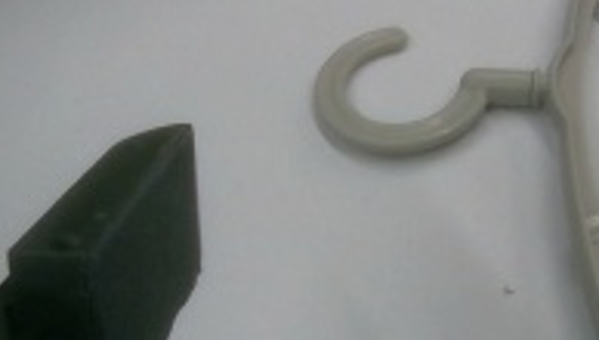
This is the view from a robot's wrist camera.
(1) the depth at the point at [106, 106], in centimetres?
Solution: 26.9 cm.
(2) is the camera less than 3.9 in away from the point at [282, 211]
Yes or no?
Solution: No.
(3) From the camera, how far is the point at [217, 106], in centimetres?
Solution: 25.9 cm.
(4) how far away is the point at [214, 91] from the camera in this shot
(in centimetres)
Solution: 26.5 cm.
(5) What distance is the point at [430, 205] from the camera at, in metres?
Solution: 0.218 m.
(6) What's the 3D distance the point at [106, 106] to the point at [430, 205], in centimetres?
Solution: 13.4 cm.
